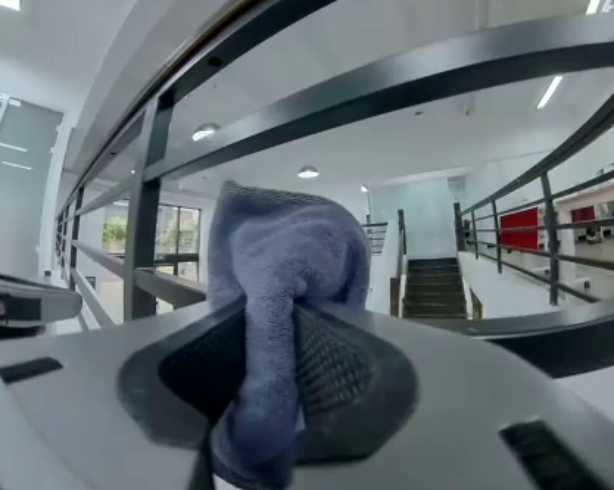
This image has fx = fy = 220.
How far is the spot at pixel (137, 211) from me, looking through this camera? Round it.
0.3 m.
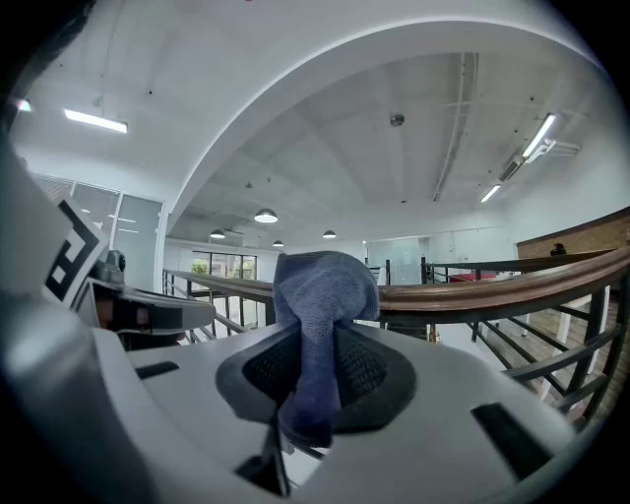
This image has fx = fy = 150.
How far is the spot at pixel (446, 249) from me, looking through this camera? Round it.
5.0 m.
